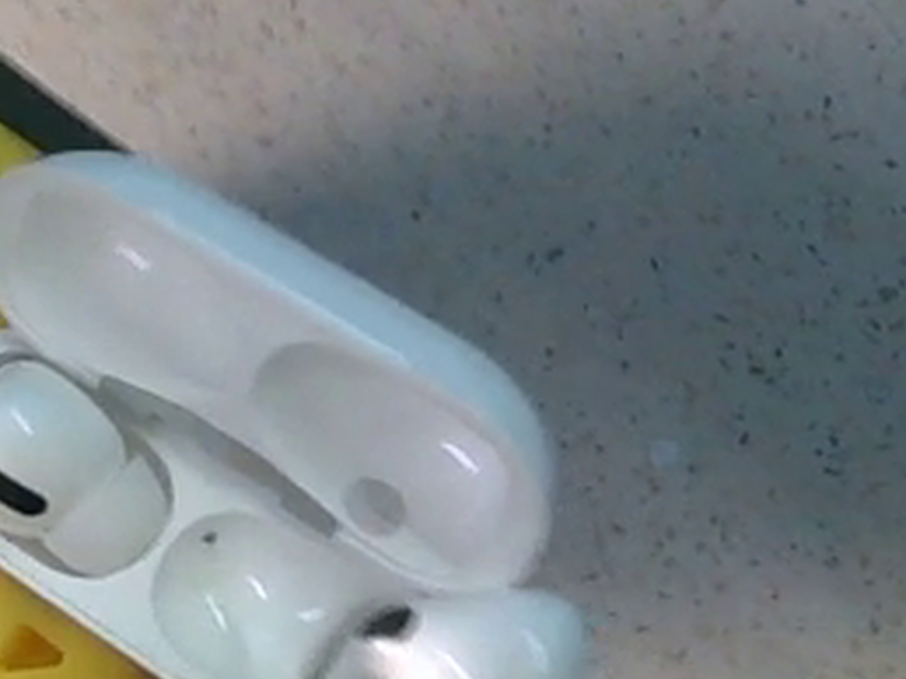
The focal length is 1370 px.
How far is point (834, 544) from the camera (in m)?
0.32
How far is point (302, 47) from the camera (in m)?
0.42
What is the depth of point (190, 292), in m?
0.12
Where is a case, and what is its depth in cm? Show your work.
Position in the image: (239, 495)
Edges: (100, 635), (333, 265)
Apparent size = √((333 − 100)² + (635 − 265)²) = 437 px
Real size ≈ 4.1 cm
Depth = focal length × real size ÷ apparent size = 1370 × 4.1 ÷ 437 = 12.9 cm
